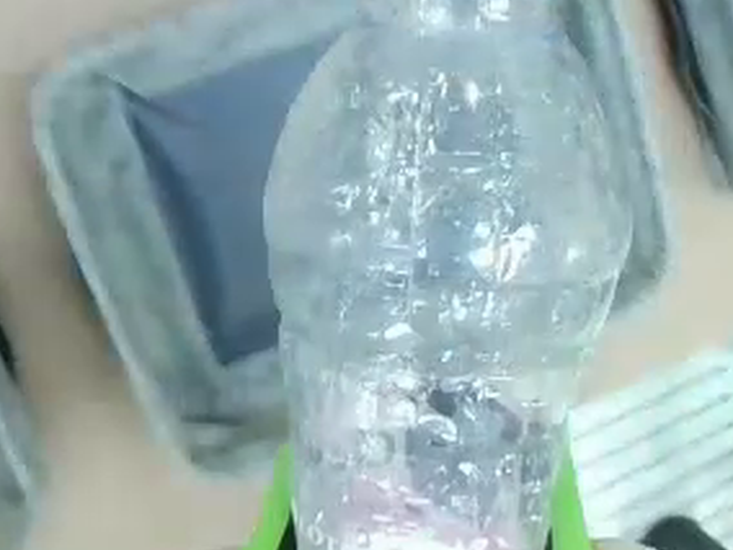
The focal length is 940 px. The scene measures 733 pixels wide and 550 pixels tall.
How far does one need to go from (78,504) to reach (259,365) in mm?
136

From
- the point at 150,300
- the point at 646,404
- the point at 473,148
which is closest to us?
the point at 473,148

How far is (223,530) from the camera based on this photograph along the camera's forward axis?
544 millimetres

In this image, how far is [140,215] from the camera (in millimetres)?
477

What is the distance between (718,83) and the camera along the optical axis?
0.52 metres

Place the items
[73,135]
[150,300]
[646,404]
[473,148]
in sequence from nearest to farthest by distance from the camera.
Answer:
[473,148], [73,135], [150,300], [646,404]

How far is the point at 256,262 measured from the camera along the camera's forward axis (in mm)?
504

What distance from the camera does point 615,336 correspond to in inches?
22.95

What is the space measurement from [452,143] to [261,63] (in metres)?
0.39

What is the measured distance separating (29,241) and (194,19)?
0.16 meters

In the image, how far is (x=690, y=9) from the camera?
51.2cm

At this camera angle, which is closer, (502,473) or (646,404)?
(502,473)

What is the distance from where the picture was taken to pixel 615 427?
0.77 m

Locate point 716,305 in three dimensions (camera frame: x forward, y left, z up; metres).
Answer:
(0.600, -0.235, -0.022)

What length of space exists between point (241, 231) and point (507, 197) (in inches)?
15.76

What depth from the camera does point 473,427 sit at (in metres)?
0.11

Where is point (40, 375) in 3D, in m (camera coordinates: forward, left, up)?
(0.492, 0.179, -0.056)

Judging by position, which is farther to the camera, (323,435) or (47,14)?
(47,14)

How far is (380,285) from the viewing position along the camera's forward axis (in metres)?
0.11

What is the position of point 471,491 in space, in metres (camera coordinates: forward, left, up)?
(0.114, -0.013, -0.027)

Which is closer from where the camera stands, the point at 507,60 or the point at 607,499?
the point at 507,60

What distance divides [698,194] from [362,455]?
0.51 m

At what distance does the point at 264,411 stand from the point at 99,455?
0.325 ft
